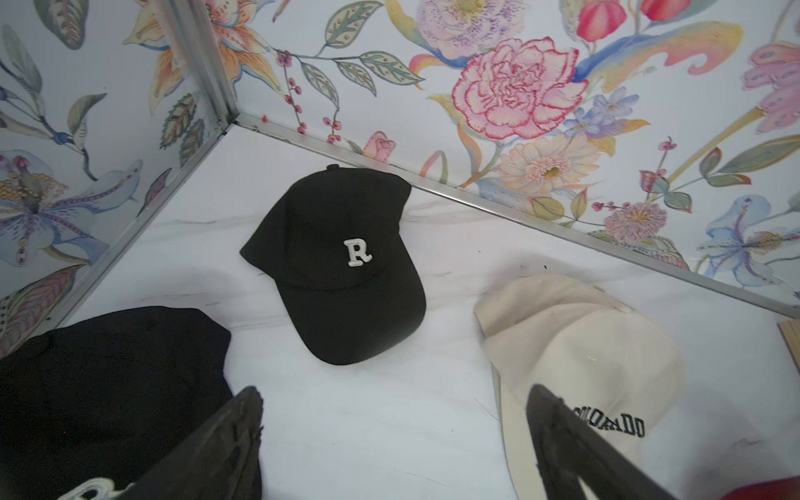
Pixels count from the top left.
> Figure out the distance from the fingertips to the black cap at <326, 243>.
24.5 cm
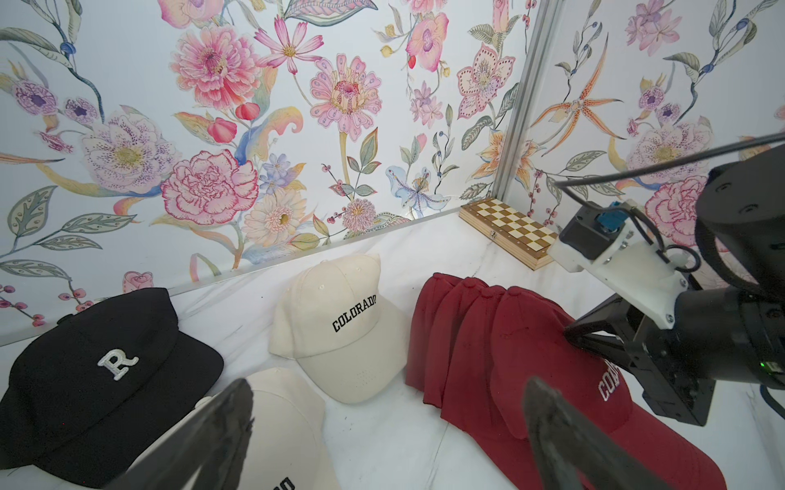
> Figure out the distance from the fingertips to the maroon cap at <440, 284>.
32.6 cm
